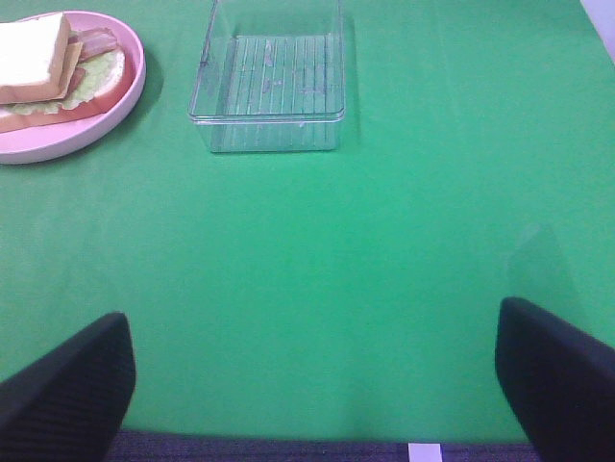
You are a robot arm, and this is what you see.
Input: How big is the gap between the gripper tips and the pink plate at [50, 141]? Reply in plain English.
Output: From the fingertips, the distance to the pink plate at [50, 141] comes to 41.7 centimetres.
